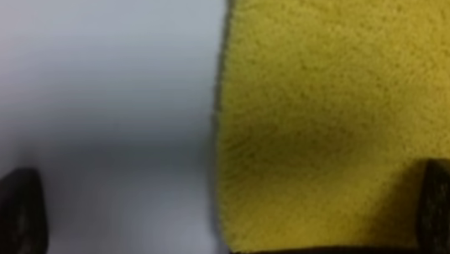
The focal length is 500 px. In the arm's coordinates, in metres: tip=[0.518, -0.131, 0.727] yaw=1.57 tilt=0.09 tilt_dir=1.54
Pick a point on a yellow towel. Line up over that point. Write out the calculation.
Yellow towel: pixel (353, 76)
Spot straight below the gripper: (232, 203)
Offset right in the picture ~ 0.025 m
Offset up in the picture ~ 0.032 m
Picture right, in the arm's axes = (cos(yaw), sin(yaw)) = (cos(1.57), sin(1.57)) = (0.001, 1.000)
Picture up, in the arm's axes = (-sin(yaw), cos(yaw)) = (-1.000, 0.001)
Move = offset right * picture right + offset up * picture up = 0.025 * (0.001, 1.000) + 0.032 * (-1.000, 0.001) = (-0.032, 0.025) m
New position = tip + move = (0.518, -0.131) + (-0.032, 0.025) = (0.486, -0.106) m
Distance to move = sqrt((-0.032)**2 + 0.025**2) = 0.041 m
Lined up before the move (within 0.02 m)? 0.041 >= 0.02, so no
